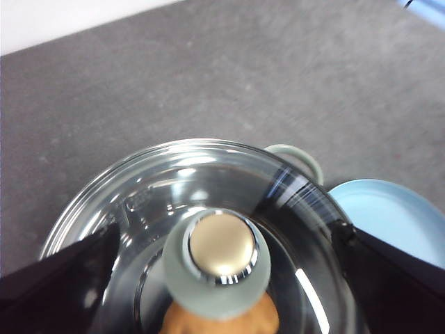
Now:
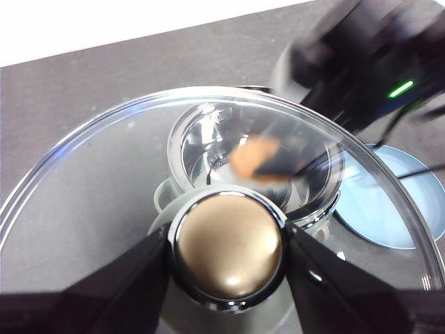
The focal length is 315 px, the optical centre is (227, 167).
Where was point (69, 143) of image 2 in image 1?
out of view
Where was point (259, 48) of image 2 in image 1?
[172, 57]
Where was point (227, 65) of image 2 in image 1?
[133, 89]
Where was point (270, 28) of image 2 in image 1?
[182, 28]
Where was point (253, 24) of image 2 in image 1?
[158, 24]
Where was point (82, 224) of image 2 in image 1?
out of view
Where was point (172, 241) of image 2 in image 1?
moved
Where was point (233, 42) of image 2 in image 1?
[135, 53]
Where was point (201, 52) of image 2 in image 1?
[90, 73]
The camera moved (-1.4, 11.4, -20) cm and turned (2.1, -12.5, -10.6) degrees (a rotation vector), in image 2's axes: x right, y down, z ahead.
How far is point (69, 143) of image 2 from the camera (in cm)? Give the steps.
Same point in image 1: out of view, so can't triangulate
Depth ≈ 17.5 cm
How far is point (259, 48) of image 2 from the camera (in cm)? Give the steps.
Same point in image 1: (172, 57)
Lens distortion: small
With the camera's turn undone = (172, 57) rotated by (-2.1, 12.5, 10.6) degrees = (261, 69)
Shift in y = 69 - 48 = 21 px
Pixels from centre = 69 - 167 = -98 px
Depth = (focal length · move down - pixels from centre · move ahead) / shift = (315 · 11.4 - (-98) · (-20)) / 21 = (3591 - 1960) / 21 = 1631 / 21 = 77.7 cm
